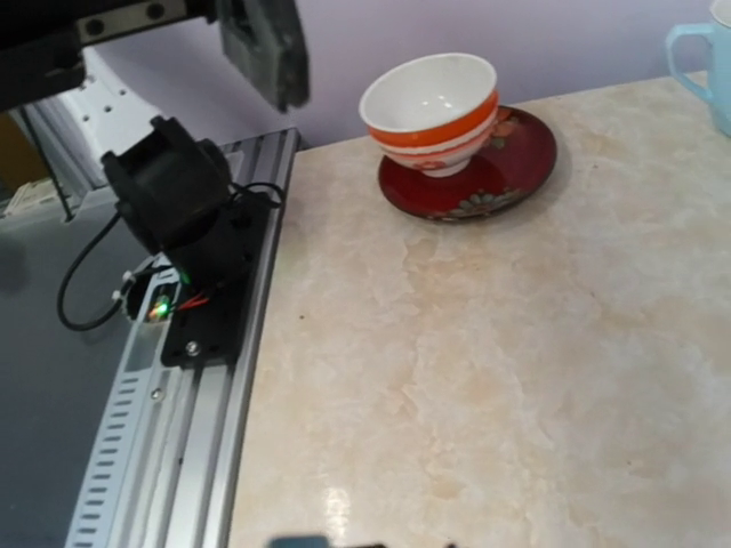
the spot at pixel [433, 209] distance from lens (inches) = 19.1
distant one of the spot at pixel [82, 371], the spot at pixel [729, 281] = spot at pixel [82, 371]
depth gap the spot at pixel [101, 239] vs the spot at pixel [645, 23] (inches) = 3.3
